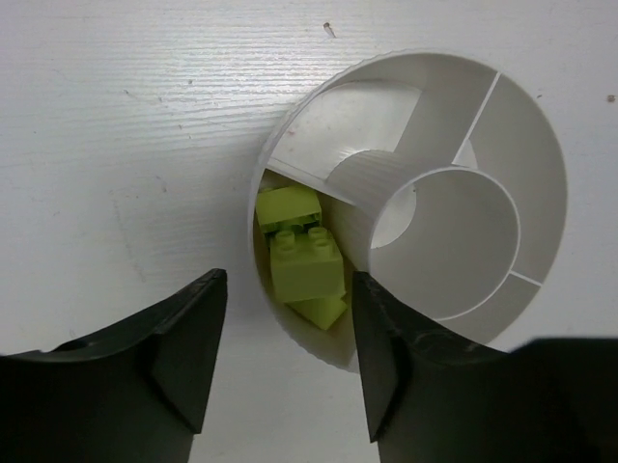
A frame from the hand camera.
(1) For a two-finger grasp, how wide is the lime-green brick at pixel [305, 260]?
Options: 1.2 inches | 2.4 inches | 4.7 inches
Solution: 1.2 inches
(2) depth from camera for the lime-green brick at pixel [305, 260]
Options: 6.5 inches | 3.4 inches
Solution: 6.5 inches
(3) How far away does the small green block at pixel [323, 313] sit from the point where this was shot?
Options: 7.2 inches | 4.0 inches
Solution: 7.2 inches
